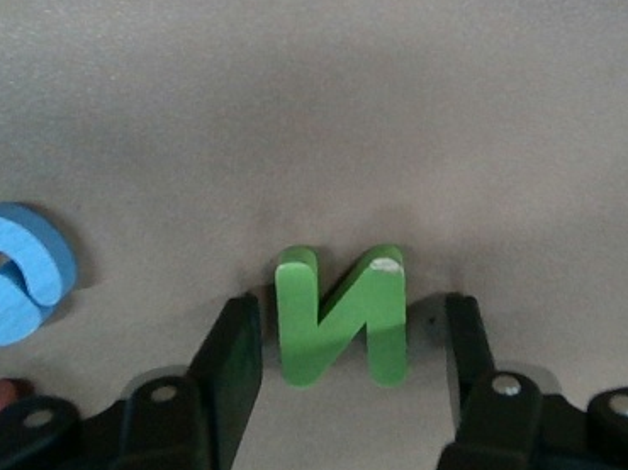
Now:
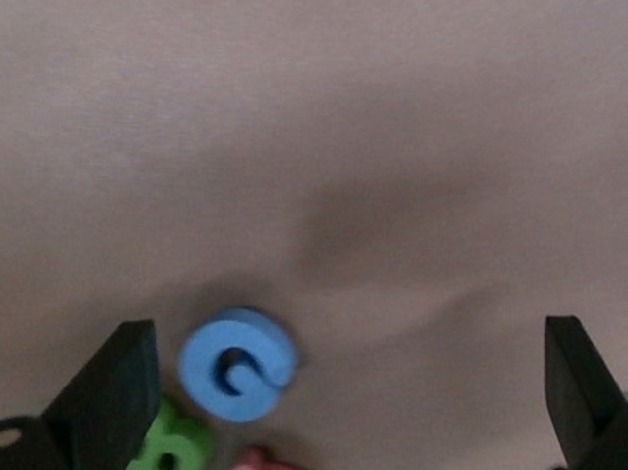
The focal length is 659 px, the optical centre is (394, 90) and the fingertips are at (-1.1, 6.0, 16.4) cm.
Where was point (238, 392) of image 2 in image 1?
out of view
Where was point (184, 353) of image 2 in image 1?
out of view
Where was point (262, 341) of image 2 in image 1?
[31, 247]
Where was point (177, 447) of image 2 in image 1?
out of view
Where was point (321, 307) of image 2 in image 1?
[117, 218]
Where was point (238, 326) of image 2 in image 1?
[4, 225]
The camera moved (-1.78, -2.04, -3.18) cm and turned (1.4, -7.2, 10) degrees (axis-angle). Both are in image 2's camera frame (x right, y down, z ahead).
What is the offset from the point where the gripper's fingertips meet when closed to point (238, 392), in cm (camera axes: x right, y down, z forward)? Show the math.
Match in image 1: out of view, so can't triangulate
Depth ≈ 19.3 cm
Right of the camera = (x − centre x) × depth ÷ focal length = (238 − 394) × 19.3 ÷ 659 = -4.6 cm
Down from the camera = (y − centre y) × depth ÷ focal length = (392 − 90) × 19.3 ÷ 659 = 8.8 cm
Offset = (right, down, depth) − fingertips = (-4.6, 8.8, 19.3) − (-1.1, 6.0, 16.4) = (-3.5, 2.8, 2.9) cm
Between the fingers? no
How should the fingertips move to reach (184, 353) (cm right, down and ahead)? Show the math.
Match in image 1: out of view, so can't triangulate
Depth ≈ 19.1 cm
Right of the camera = (x − centre x) × depth ÷ focal length = (184 − 394) × 19.1 ÷ 659 = -6.1 cm
Down from the camera = (y − centre y) × depth ÷ focal length = (353 − 90) × 19.1 ÷ 659 = 7.6 cm
Offset = (right, down, depth) − fingertips = (-6.1, 7.6, 19.1) − (-1.1, 6.0, 16.4) = (-5.0, 1.6, 2.7) cm
Between the fingers? no
